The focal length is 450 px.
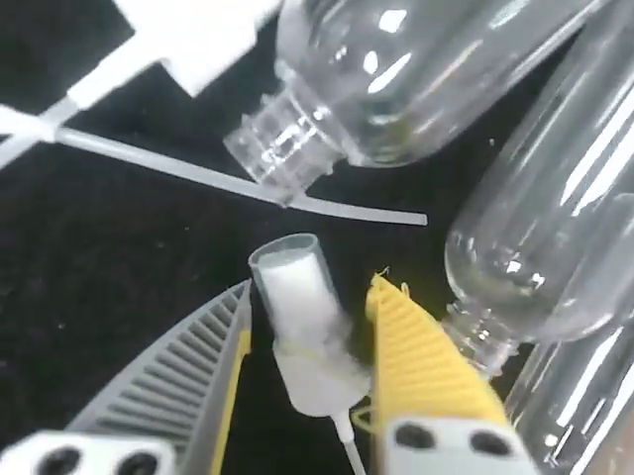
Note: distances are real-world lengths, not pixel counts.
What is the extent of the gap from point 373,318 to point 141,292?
63mm

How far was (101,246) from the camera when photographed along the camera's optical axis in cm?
11.4

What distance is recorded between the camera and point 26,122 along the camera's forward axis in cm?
10.3

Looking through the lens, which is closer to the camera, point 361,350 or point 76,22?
point 76,22

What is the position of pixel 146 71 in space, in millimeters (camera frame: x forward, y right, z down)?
(106, -37, -37)

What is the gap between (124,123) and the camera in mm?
108

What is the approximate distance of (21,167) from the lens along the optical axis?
105mm

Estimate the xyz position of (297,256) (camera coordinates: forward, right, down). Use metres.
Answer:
(0.114, -0.002, 0.006)

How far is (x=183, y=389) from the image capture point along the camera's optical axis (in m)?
0.09

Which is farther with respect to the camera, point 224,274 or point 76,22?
point 224,274

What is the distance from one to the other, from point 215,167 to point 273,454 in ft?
0.31

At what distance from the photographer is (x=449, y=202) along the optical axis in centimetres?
13.4

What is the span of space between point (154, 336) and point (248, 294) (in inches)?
1.16

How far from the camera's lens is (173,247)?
0.12 m

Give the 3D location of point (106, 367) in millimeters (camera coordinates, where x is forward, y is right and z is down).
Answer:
(124, -54, 37)

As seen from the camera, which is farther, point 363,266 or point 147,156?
point 363,266

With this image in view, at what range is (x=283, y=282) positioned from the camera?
4.45 inches

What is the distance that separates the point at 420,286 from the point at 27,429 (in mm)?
120

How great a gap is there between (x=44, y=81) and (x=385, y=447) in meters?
0.10

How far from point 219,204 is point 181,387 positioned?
4.7 cm

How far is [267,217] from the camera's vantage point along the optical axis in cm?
12.3
